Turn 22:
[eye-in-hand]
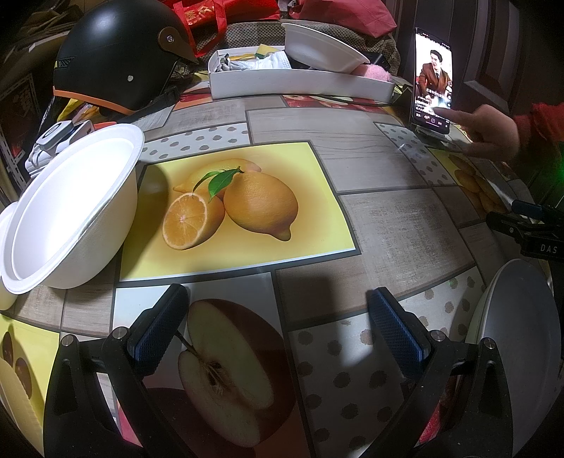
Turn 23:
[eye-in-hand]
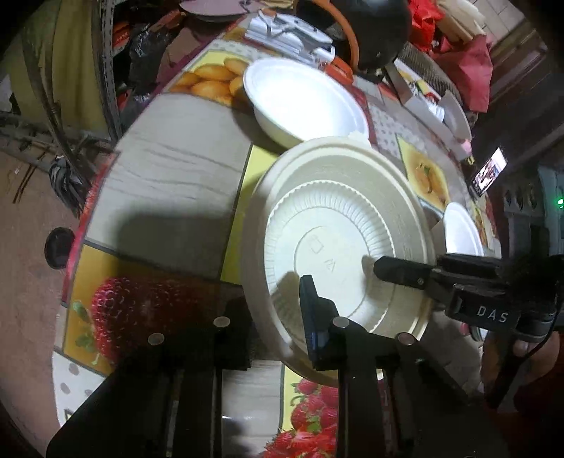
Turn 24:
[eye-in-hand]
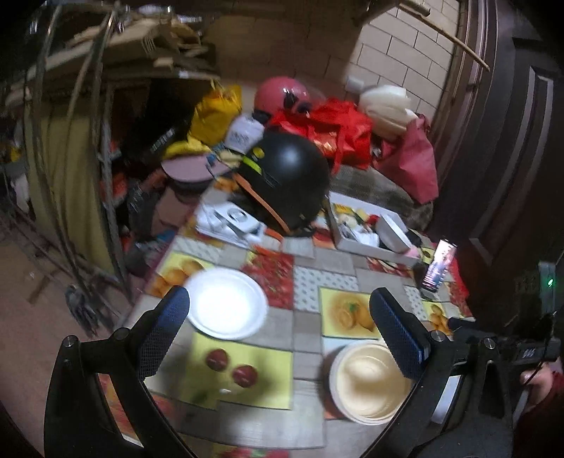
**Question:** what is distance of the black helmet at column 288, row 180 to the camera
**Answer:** 45.9 centimetres

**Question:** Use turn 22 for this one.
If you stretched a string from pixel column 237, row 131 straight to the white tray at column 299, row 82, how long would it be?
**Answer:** 13.9 centimetres

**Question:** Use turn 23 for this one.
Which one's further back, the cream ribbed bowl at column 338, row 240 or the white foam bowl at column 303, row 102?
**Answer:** the white foam bowl

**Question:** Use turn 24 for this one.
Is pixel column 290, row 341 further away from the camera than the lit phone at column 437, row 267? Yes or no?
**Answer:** no

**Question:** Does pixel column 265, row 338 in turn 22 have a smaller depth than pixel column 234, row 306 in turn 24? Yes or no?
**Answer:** yes

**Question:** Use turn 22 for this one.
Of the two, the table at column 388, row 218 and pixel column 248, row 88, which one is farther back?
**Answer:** pixel column 248, row 88

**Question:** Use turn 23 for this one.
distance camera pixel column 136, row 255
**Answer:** 12.1 centimetres

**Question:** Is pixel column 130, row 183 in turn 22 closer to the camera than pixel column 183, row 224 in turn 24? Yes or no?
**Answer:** yes

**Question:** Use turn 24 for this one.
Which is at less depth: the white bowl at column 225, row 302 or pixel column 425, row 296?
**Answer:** the white bowl at column 225, row 302

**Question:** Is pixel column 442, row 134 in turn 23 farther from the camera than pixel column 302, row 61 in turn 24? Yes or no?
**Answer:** no

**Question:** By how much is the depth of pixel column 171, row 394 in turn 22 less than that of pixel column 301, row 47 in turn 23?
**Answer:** 17.0 centimetres

